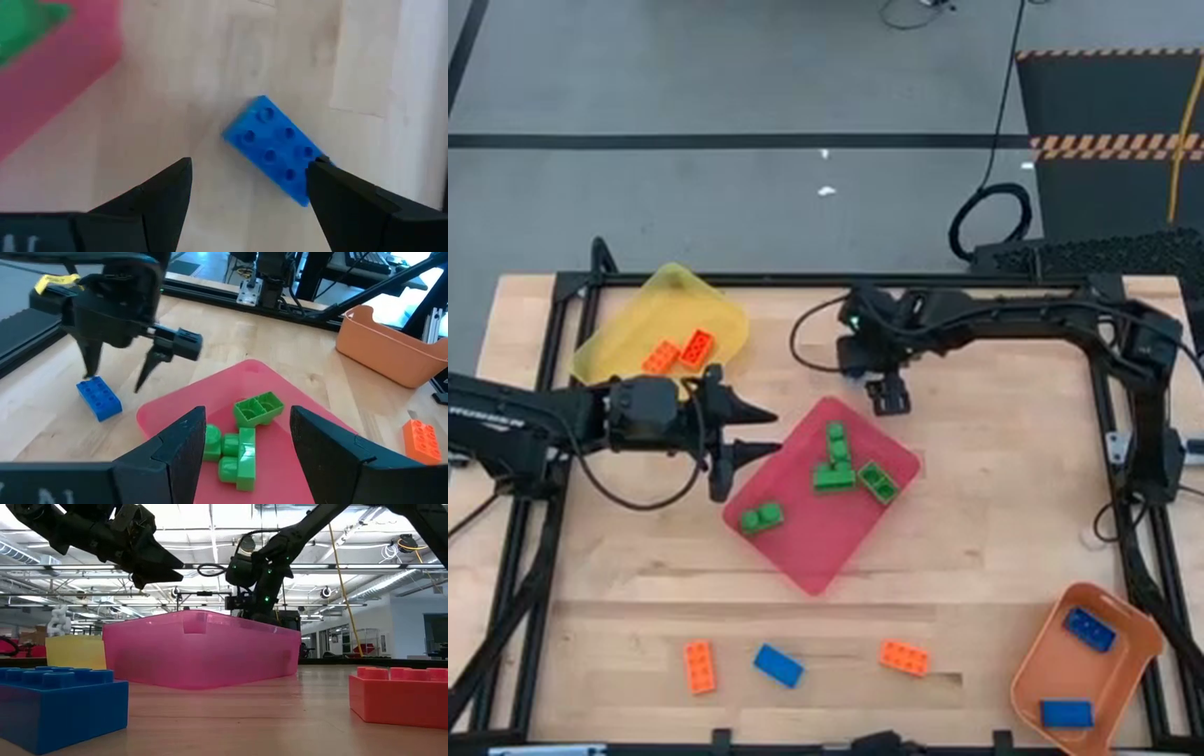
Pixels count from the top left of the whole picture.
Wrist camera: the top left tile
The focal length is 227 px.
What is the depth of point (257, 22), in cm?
14.4
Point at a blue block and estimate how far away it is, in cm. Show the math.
Pixel: (276, 151)
Edge pixels: (262, 171), (299, 129)
Apparent span = sqrt((299 - 262)**2 + (171 - 129)**2) = 56 px
Physical span ~ 3.2 cm
Depth = focal length * physical span / apparent span = 227 * 3.2 / 56 = 13.0 cm
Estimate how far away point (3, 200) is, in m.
0.115
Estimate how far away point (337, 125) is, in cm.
15.6
